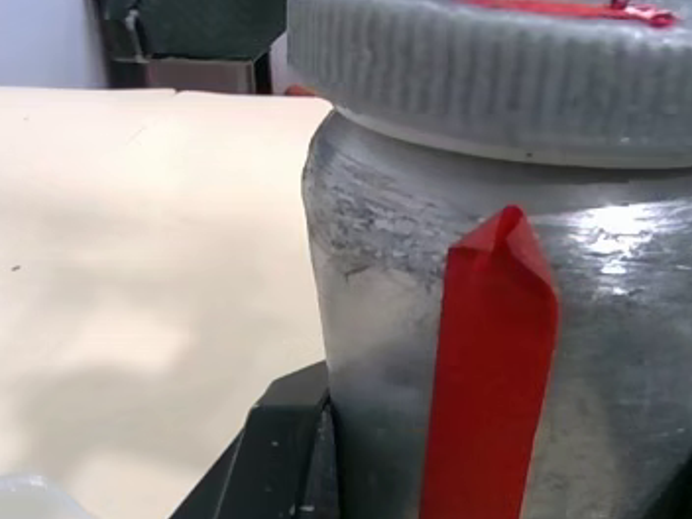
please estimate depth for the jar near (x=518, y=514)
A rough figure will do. 7 centimetres, roughly.
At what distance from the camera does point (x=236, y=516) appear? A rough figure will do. The camera is 7 centimetres from point (x=236, y=516).
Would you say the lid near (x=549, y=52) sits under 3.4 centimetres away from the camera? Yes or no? No.
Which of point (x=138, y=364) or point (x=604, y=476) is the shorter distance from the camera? Point (x=604, y=476), I think.
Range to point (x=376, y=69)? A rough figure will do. Close to 6 centimetres.
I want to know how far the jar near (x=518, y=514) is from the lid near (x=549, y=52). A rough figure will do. Roughly 4 centimetres in a straight line.
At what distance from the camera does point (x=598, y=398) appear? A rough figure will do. The camera is 6 centimetres from point (x=598, y=398).
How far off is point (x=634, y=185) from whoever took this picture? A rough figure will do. 6 centimetres, roughly.
